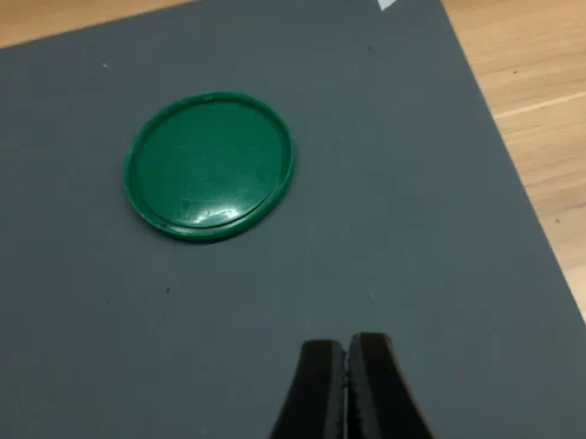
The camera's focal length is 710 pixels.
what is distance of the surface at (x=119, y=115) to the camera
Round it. ~39 centimeters
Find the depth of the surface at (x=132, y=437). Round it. ~31 centimeters
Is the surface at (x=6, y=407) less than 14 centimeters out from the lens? no
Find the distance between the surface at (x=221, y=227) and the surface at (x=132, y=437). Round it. ~10 centimeters
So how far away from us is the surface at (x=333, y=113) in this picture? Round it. ~37 centimeters
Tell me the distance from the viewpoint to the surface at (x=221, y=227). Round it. ~35 centimeters
